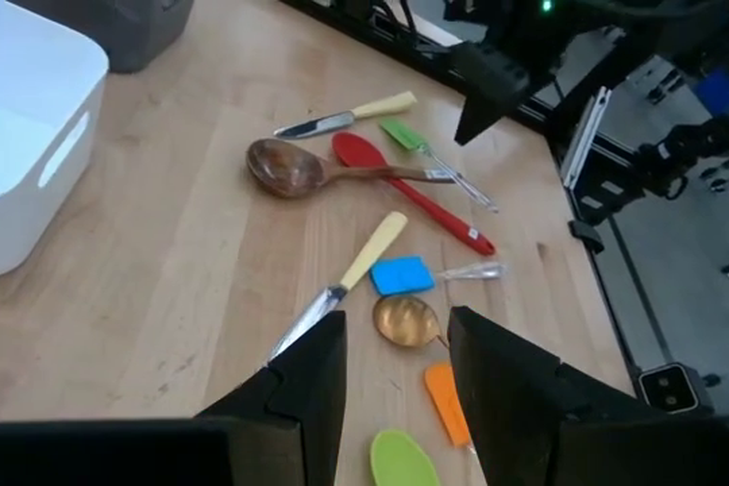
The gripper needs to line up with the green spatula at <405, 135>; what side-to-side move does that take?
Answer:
right: 4.7 cm
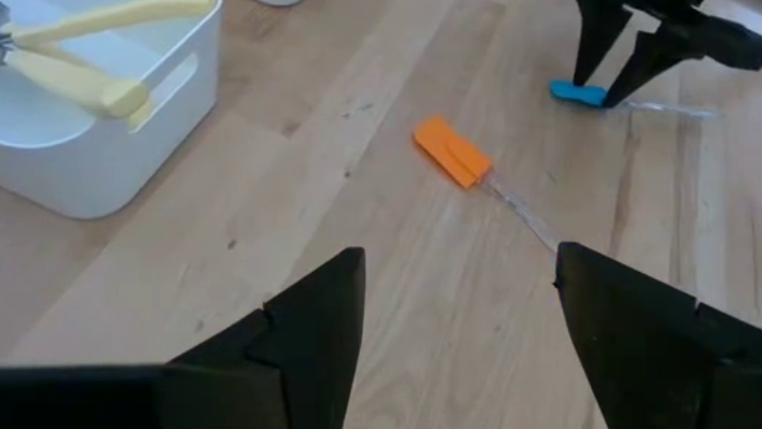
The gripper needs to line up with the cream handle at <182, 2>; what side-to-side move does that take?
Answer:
left: 13.2 cm
